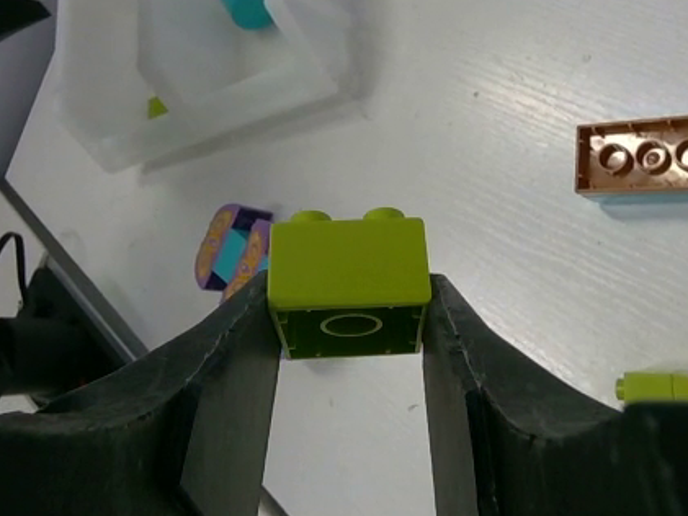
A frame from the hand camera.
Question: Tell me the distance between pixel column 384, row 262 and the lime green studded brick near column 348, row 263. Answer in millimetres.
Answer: 7 millimetres

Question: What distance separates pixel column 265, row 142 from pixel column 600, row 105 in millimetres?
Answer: 236 millimetres

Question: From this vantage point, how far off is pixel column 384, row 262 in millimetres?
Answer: 129 millimetres

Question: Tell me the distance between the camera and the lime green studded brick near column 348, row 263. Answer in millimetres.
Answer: 129 millimetres

